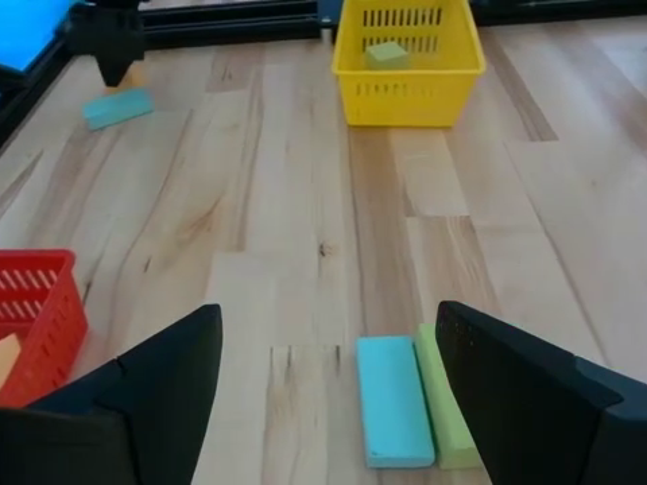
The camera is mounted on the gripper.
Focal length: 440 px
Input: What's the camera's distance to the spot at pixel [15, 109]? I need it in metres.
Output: About 0.409 m.
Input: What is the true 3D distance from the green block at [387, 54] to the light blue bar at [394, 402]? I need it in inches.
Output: ~12.2 in
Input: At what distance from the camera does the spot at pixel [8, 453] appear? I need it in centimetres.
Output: 3.6 cm or so.
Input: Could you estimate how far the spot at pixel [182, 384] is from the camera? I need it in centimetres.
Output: Roughly 7.7 cm from the viewpoint.
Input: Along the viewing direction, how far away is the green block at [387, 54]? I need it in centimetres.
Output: 39.8 cm.
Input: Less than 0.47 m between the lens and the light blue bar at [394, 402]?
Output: yes
